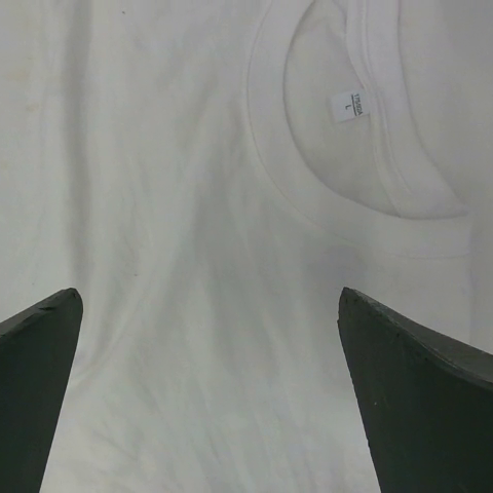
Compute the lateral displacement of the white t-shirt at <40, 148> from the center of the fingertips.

Left by 10.0cm

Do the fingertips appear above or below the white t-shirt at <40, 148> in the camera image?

Below

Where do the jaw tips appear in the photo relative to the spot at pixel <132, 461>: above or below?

Above

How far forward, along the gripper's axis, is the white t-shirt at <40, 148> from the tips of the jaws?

12.9cm

